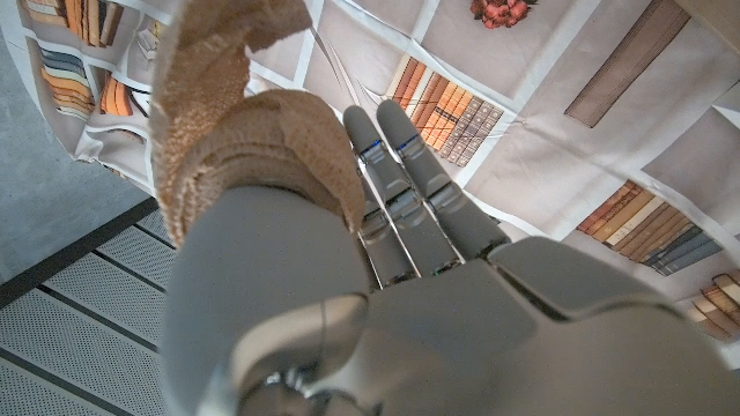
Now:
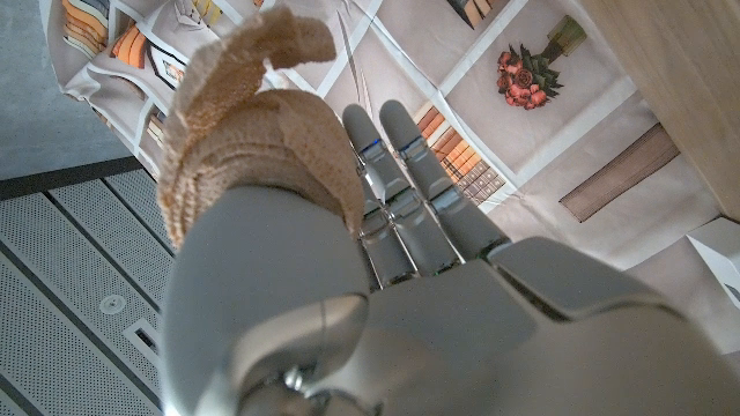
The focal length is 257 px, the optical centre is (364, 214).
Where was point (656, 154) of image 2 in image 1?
[663, 27]
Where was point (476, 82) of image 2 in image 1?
[449, 16]
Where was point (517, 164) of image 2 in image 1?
[511, 89]
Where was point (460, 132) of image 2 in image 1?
[445, 74]
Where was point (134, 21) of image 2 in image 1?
[109, 72]
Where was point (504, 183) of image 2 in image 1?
[502, 112]
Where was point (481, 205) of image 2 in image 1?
[484, 142]
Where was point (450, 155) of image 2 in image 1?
[440, 102]
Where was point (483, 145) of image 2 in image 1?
[472, 80]
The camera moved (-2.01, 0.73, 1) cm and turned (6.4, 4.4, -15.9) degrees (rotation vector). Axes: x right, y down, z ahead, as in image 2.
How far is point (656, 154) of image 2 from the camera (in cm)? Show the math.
In image 1: (663, 27)
Lens distortion: small, but non-square pixels can throw off triangulation
Estimated depth ≈ 37.0 cm
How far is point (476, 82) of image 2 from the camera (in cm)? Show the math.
In image 1: (449, 16)
Lens distortion: small, but non-square pixels can throw off triangulation
Estimated depth ≈ 40.8 cm
